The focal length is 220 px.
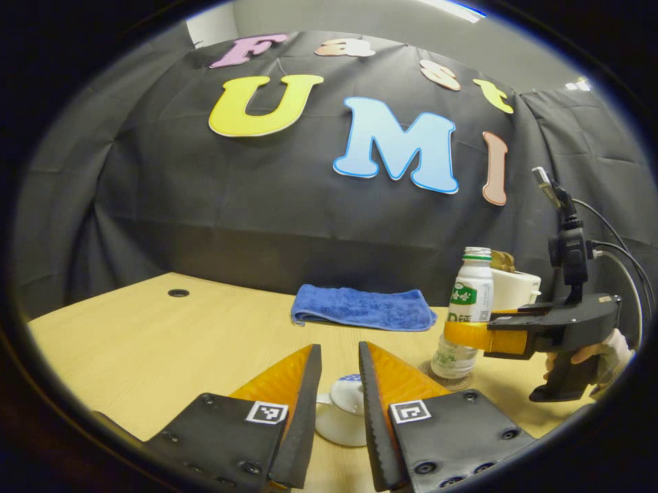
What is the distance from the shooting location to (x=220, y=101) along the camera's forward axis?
50.1 centimetres

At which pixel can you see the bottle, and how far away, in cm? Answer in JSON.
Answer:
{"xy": [471, 302], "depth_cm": 20.3}

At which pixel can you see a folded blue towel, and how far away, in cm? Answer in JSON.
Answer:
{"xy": [363, 308], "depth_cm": 49.0}

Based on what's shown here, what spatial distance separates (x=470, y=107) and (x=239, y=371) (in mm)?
1159

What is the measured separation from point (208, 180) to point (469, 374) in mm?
794

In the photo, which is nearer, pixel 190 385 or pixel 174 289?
pixel 190 385

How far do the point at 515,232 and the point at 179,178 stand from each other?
1.18 metres

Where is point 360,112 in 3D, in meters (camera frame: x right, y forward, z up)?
(0.097, 0.565, 0.486)

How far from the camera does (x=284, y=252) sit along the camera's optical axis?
0.58 m

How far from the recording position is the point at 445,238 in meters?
0.60

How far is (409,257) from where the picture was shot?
1.971ft

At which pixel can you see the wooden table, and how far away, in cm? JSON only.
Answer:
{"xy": [171, 355], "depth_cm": 22.3}

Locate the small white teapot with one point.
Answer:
[342, 407]

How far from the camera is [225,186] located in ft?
1.81

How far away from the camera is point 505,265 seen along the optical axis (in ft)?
1.52

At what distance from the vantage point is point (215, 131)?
0.51 meters

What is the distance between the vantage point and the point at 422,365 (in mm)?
294

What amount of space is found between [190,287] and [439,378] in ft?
2.05

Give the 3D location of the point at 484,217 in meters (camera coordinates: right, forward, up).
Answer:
(0.524, 0.594, 0.115)

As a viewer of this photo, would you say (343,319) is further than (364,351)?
Yes

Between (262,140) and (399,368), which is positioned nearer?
(399,368)
